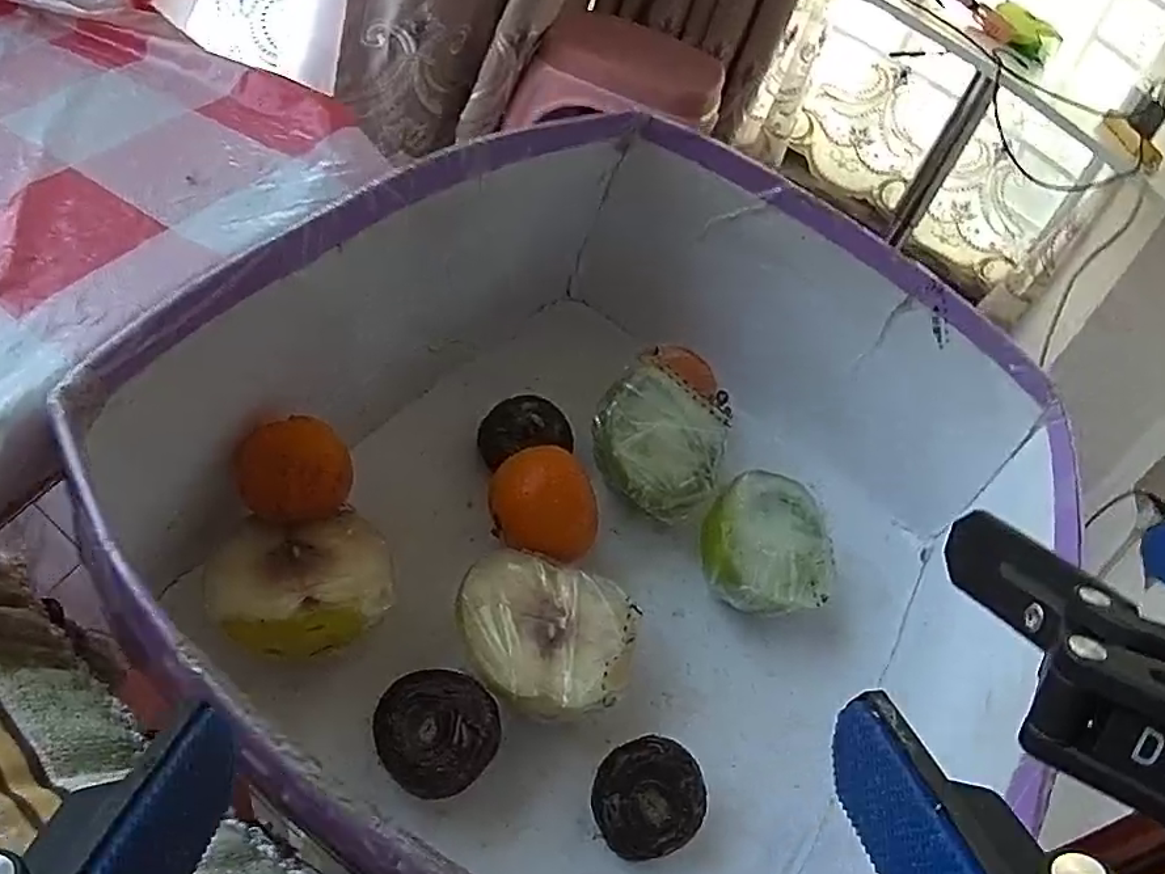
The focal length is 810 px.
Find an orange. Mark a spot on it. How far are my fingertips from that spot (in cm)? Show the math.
Where the fingertips would meet: pixel (535, 702), depth ~ 13.1 cm
Orange: pixel (295, 469), depth ~ 25.1 cm
Forward = object depth - fingertip depth = 25.1 - 13.1 = 12.0 cm
Right of the fingertips ~ -7.7 cm
Down from the fingertips ~ -4.2 cm
Distance = sqrt(forward**2 + right**2 + down**2) = sqrt(12.0**2 + (-7.7)**2 + (-4.2)**2) = 14.9 cm
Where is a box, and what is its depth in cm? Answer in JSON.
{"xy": [499, 269], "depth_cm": 34.9}
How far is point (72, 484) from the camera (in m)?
0.148
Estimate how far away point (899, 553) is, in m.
0.374
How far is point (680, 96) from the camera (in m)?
1.029
